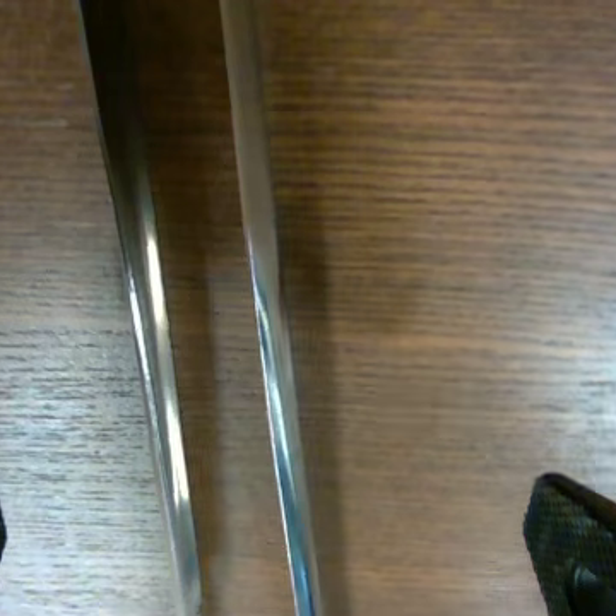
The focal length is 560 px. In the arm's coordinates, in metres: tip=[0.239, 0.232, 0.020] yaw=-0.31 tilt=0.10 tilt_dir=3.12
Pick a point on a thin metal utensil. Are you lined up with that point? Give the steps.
Thin metal utensil: pixel (303, 582)
Going straight down, the gripper lands at: (279, 396)
Gap right in the picture: about 0.008 m
Gap up in the picture: about -0.060 m
Picture right, in the arm's axes = (cos(yaw), sin(yaw)) = (cos(-0.31), sin(-0.31)) = (0.952, -0.305)
Picture up, in the arm's axes = (-sin(yaw), cos(yaw)) = (0.305, 0.952)
Move = gap right * picture right + gap up * picture up = 0.008 * (0.952, -0.305) + (-0.060) * (0.305, 0.952) = (-0.011, -0.060) m
Target = tip + move = (0.239, 0.232) + (-0.011, -0.060) = (0.228, 0.172) m
Distance to move = sqrt((-0.011)^2 + (-0.060)^2) = 0.061 m
Lined up (within 0.02 m)? 0.061 >= 0.02, so no
